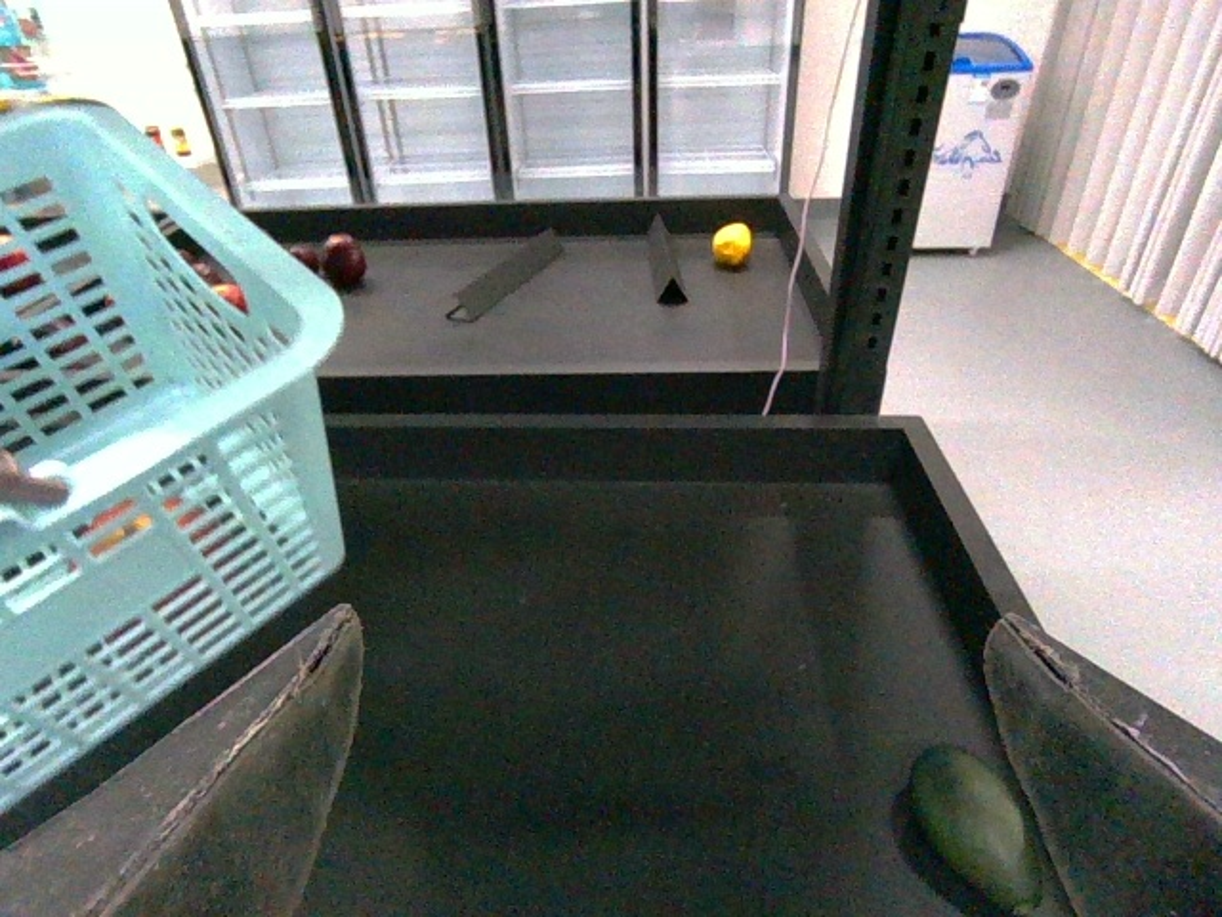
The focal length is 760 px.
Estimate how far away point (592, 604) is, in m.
0.67
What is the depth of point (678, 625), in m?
0.65
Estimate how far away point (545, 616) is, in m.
0.66
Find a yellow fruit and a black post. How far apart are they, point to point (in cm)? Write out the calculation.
Yellow fruit: pixel (732, 243), depth ~ 131.9 cm
Black post: pixel (888, 191), depth ~ 67.5 cm
Offset in the image plane ~ 14.8 cm
Depth offset = 131.9 - 67.5 = 64.4 cm
Total distance = sqrt(offset in the image plane**2 + depth offset**2) = sqrt(14.8**2 + 64.4**2) = 66.1 cm
